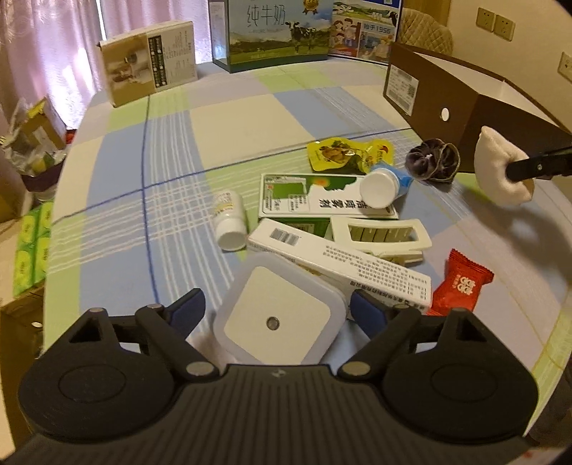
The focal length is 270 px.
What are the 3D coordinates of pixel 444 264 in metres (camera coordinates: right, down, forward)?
(0.151, 0.034, 0.208)

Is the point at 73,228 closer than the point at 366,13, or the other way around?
the point at 73,228

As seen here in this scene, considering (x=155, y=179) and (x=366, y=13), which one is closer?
(x=155, y=179)

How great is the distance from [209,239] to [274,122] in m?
0.211

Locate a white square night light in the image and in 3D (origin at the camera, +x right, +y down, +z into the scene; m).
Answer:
(279, 318), at (0.000, 0.048, 0.137)

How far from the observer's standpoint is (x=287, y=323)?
135 millimetres

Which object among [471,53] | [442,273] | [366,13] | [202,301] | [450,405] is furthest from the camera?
[471,53]

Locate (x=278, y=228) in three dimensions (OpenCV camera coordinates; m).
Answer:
(-0.001, 0.000, 0.181)

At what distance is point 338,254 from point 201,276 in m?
0.106

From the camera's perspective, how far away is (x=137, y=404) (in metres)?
0.043

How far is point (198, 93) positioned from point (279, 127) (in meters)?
0.196

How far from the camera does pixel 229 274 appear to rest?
7.96 inches

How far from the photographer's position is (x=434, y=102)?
301mm

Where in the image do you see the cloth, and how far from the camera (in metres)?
(501, 167), 0.184 metres

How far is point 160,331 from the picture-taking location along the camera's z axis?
0.076m

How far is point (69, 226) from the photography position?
0.225m

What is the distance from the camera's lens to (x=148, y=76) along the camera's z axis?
1.315ft

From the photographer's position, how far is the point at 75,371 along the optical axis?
46 mm

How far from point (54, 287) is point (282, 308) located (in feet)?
0.708
